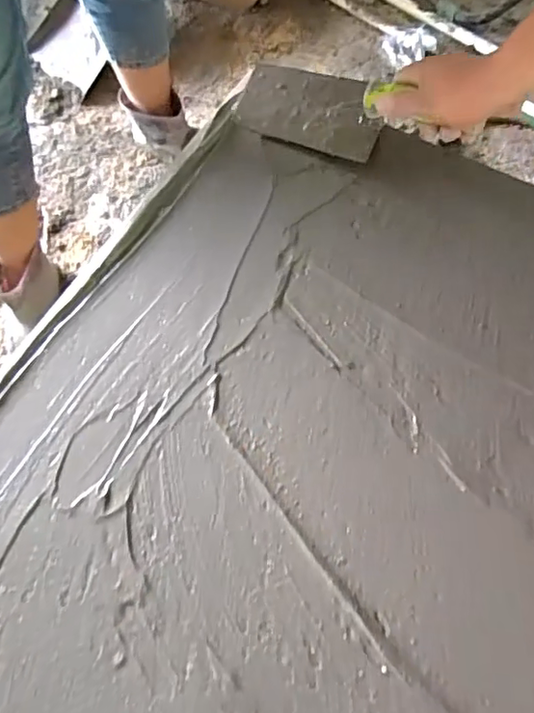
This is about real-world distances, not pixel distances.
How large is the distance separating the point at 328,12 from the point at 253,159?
775mm

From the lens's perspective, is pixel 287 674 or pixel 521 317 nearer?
pixel 287 674

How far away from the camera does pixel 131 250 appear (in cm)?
61.6

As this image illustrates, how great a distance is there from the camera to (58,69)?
3.864ft

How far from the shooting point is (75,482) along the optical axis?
1.835ft

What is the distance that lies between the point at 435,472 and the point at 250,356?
204mm

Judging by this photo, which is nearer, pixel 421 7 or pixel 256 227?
pixel 256 227

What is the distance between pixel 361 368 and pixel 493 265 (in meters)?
0.186

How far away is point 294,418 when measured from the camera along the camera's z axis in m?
0.551

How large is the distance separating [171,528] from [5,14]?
0.572 m

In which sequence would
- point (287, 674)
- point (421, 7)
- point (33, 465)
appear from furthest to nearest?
point (421, 7) → point (33, 465) → point (287, 674)

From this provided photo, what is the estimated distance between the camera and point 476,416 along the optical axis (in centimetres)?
53.8

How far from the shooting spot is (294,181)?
0.618 metres

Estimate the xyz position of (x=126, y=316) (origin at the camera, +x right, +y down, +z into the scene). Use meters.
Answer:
(-0.140, -0.051, 0.597)

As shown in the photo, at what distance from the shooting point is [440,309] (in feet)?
1.904

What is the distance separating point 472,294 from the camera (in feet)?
1.905

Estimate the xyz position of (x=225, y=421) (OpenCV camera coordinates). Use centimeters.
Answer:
(-3.5, 5.2, 55.5)

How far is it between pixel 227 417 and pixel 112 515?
13.1 cm

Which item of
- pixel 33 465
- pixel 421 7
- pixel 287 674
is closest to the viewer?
pixel 287 674

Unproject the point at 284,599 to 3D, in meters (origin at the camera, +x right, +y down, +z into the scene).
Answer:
(0.019, 0.192, 0.509)

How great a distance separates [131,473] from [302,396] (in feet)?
0.561

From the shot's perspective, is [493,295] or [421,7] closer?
[493,295]

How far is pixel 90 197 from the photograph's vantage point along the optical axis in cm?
108.8
